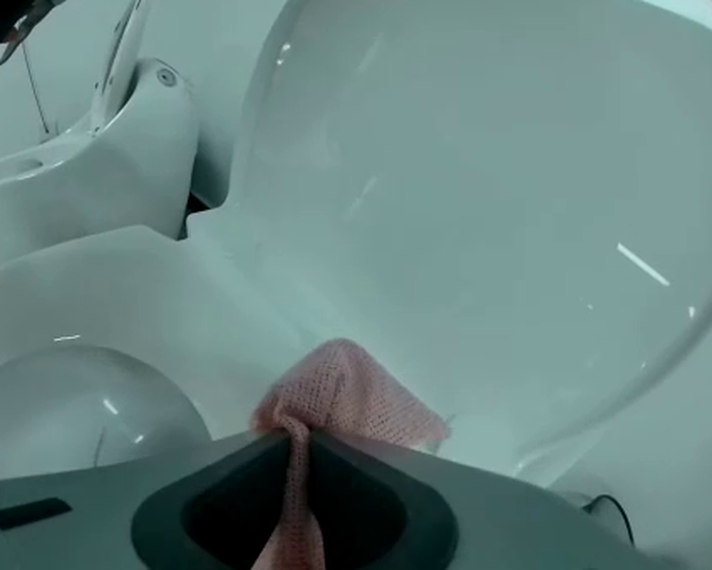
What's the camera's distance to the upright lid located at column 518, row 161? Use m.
Around 0.121 m.

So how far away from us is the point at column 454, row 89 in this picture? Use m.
Looks like 0.129 m.

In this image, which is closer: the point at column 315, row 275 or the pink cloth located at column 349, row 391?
Closer: the pink cloth located at column 349, row 391

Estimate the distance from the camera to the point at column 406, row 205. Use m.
Approximately 0.158 m.

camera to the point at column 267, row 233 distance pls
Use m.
Somewhere near 0.221 m.

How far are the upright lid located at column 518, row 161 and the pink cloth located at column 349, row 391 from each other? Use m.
They're about 0.144 m apart.

